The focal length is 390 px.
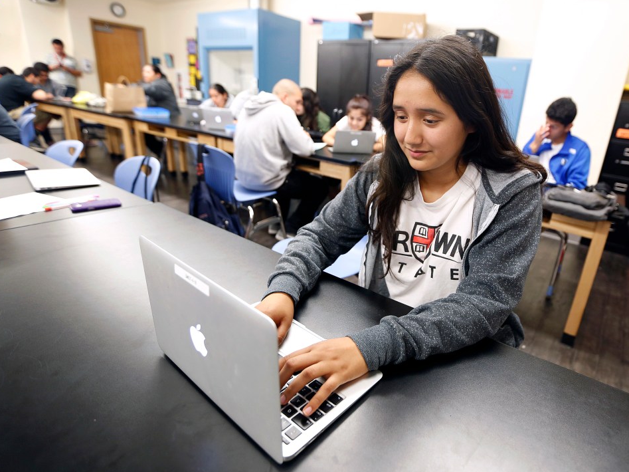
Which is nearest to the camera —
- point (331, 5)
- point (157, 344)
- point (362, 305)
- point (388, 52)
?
point (157, 344)

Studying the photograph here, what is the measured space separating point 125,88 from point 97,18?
4.12 metres

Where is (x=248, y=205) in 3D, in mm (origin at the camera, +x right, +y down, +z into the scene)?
(-444, -204, 2670)

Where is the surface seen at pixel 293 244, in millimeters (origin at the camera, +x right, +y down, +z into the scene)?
(-49, 22, 941)

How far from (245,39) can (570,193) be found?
5.22m

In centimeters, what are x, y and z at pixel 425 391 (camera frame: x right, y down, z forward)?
(17, 24, 59)

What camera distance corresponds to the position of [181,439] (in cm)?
50

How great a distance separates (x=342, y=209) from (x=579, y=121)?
3.21 meters

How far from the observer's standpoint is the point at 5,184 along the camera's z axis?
1680 mm

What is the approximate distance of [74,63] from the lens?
23.5 ft

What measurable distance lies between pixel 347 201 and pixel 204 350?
61 centimetres

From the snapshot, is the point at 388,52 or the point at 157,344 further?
the point at 388,52

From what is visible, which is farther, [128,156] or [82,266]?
[128,156]

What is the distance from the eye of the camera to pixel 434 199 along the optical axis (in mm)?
965

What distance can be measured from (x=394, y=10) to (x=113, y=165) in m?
4.17

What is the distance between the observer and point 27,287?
2.89ft

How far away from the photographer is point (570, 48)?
319 cm

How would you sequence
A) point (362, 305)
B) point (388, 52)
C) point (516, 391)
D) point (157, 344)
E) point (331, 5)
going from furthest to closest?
point (331, 5)
point (388, 52)
point (362, 305)
point (157, 344)
point (516, 391)

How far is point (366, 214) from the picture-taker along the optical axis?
101 cm

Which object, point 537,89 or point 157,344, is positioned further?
point 537,89

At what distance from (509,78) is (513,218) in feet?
11.5

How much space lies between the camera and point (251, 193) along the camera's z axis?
2733 mm

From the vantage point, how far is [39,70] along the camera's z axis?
565 cm
